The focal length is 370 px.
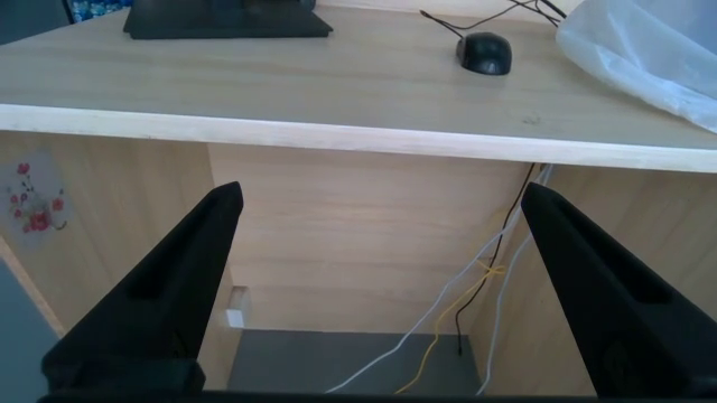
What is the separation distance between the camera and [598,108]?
0.932 feet

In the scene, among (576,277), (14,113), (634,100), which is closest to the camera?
(576,277)

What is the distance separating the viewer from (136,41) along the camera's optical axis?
1.103 ft

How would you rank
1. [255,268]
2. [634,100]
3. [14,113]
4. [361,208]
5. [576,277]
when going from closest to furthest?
[576,277] < [14,113] < [634,100] < [361,208] < [255,268]

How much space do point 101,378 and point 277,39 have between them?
1.308ft

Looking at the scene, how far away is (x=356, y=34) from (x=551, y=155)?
0.308m

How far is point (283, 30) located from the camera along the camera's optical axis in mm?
403

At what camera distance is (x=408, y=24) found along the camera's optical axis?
50.1 centimetres

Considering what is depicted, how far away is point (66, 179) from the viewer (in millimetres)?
343

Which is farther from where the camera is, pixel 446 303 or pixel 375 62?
pixel 446 303

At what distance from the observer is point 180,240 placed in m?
0.096

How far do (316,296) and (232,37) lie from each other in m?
0.795

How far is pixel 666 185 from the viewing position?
0.502 metres

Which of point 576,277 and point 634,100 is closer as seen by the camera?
point 576,277

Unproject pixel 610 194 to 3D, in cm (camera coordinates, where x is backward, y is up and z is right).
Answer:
(-59.9, 2.5, 42.9)

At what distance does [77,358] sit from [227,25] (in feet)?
1.351

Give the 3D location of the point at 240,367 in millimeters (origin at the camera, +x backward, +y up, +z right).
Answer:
(-1054, -466, -340)

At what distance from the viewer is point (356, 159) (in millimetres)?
767

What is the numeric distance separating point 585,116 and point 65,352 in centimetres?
31.3

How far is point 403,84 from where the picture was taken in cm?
29.2

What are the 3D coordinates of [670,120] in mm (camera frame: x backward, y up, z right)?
(-278, 71, 249)

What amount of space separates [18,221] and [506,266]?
92.3 centimetres

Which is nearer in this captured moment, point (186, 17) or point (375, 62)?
point (375, 62)
